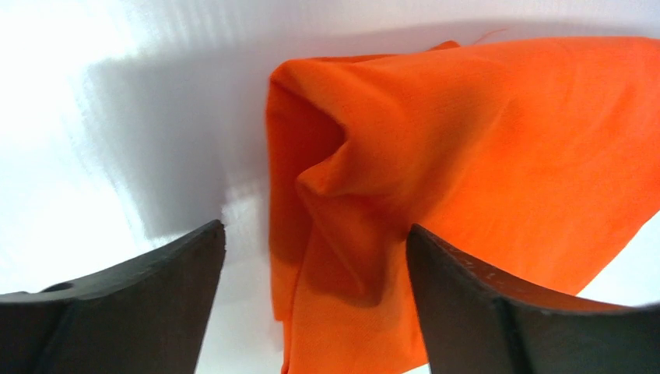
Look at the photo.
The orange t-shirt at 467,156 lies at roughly 128 mm from the camera.
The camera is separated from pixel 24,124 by 107 mm.
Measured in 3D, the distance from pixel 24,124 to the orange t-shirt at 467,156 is 153 mm.
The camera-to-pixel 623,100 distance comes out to 149 mm.
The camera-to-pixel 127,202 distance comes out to 129 mm.
